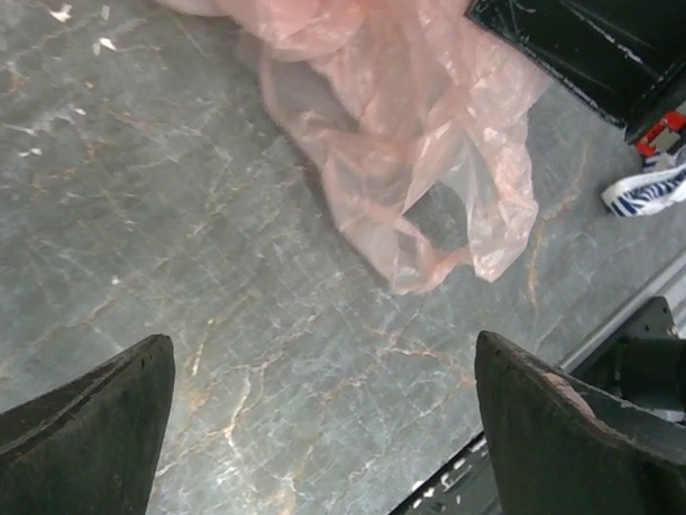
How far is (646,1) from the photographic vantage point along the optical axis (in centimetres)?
20.5

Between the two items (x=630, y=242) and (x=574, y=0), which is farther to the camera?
(x=630, y=242)

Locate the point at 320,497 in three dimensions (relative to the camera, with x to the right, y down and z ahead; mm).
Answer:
(-14, 148, 343)

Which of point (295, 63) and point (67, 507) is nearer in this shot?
point (67, 507)

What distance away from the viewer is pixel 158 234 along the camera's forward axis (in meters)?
0.308

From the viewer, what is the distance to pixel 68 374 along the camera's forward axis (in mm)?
274

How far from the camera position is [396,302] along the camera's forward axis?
39.4 cm

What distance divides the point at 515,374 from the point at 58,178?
0.833 ft

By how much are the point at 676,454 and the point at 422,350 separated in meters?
0.333

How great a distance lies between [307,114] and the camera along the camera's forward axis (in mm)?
338

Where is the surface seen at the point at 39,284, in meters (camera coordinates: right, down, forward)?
(-0.149, 0.013, 0.272)

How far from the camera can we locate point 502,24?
0.767 ft

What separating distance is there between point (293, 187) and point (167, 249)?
91mm

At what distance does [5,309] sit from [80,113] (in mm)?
107

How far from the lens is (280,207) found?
0.352 m

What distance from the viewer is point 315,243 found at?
1.192 feet

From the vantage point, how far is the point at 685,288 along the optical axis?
24.31 inches

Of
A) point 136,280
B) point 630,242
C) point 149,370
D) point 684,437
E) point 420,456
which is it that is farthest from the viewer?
point 630,242

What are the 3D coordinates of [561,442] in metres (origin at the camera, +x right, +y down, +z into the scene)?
(0.036, 0.031, 0.093)

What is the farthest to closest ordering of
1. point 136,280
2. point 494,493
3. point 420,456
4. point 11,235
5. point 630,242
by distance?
point 630,242
point 494,493
point 420,456
point 136,280
point 11,235

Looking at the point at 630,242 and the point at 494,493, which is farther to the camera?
the point at 630,242

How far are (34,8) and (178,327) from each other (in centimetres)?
18.0

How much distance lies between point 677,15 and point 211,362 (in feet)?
0.871
